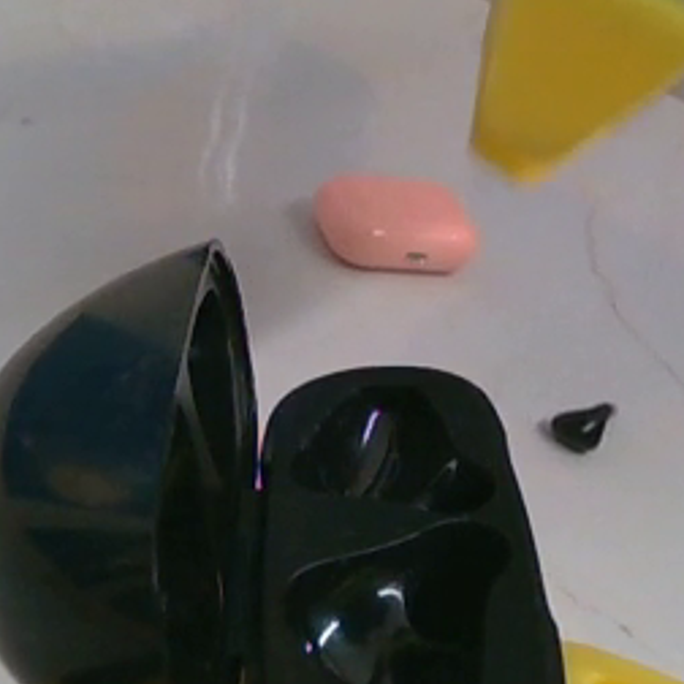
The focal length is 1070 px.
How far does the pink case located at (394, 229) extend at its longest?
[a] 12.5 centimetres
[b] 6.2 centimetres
b
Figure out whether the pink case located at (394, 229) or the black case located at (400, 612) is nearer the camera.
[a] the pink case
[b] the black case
b
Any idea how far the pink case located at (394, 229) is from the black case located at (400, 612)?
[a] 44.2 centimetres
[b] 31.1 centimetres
b
